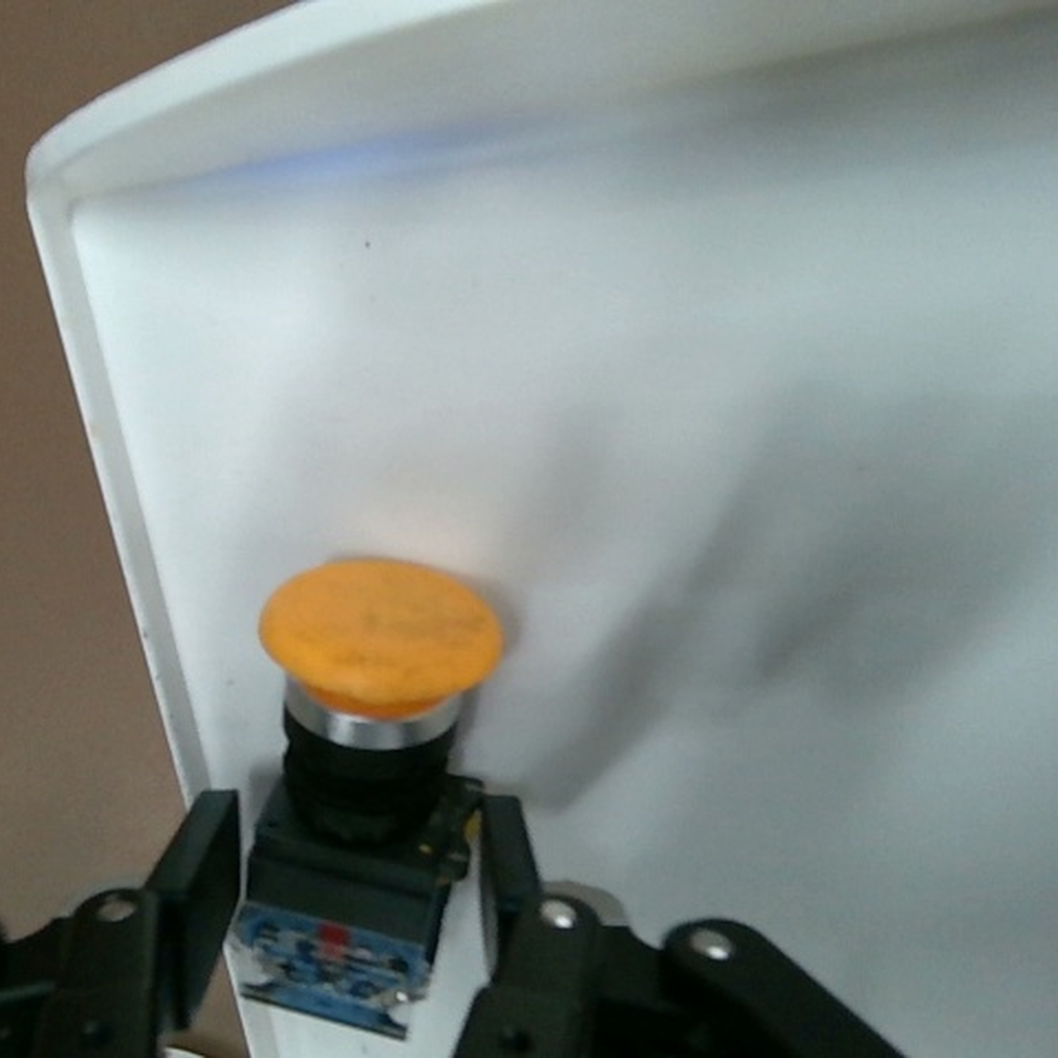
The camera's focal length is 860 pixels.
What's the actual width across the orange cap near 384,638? 3.7 centimeters
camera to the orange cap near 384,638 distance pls 13.3 centimeters
